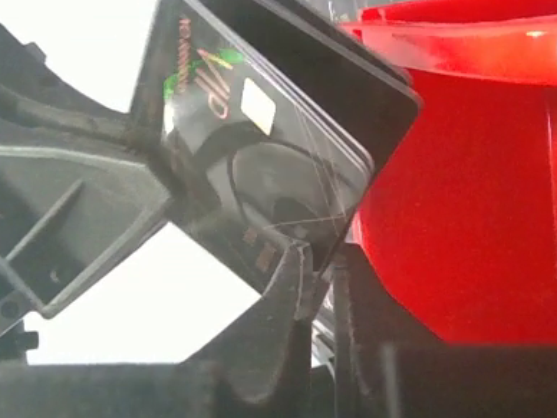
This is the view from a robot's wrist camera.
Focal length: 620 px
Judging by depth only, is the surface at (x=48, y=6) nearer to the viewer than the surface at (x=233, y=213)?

no

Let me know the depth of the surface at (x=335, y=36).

That's 12.2 cm.

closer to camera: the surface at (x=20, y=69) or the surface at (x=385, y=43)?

That's the surface at (x=385, y=43).

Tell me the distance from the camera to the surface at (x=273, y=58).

Estimated at 12.7 cm.

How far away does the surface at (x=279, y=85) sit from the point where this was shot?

Looks like 12.9 cm.

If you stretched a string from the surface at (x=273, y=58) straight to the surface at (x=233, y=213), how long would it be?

My estimate is 4.7 cm.

